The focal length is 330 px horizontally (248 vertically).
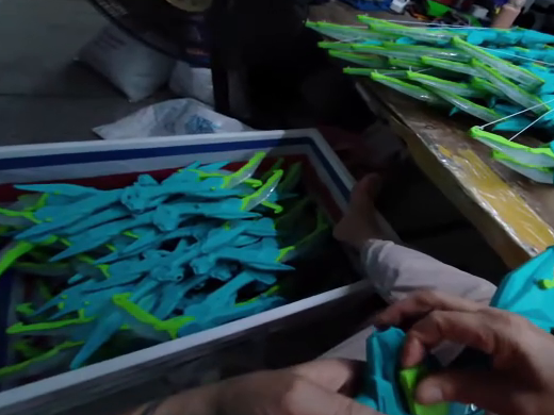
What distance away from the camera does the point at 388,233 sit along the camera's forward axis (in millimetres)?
702

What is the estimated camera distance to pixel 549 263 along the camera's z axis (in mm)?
258

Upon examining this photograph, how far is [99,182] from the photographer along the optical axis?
0.940 metres

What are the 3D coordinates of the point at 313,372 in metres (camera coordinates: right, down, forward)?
(0.026, 0.143, 0.226)

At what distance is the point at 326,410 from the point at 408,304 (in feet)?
0.302

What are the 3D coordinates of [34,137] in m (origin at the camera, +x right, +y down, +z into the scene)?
(-0.873, -0.359, 1.509)

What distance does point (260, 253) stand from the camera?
0.884 m

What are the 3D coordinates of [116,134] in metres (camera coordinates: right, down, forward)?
(-0.613, -0.395, 1.518)

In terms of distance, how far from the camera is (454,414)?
20.0 cm

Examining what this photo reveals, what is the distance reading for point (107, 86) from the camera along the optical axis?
5.398ft

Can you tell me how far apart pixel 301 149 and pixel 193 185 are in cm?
33.0

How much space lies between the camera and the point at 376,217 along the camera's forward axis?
744 millimetres

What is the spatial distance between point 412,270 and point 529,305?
0.224 m

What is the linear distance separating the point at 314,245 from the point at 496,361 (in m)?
0.727

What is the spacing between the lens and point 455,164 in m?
0.503

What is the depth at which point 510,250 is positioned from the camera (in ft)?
1.380

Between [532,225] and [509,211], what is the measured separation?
0.043 m
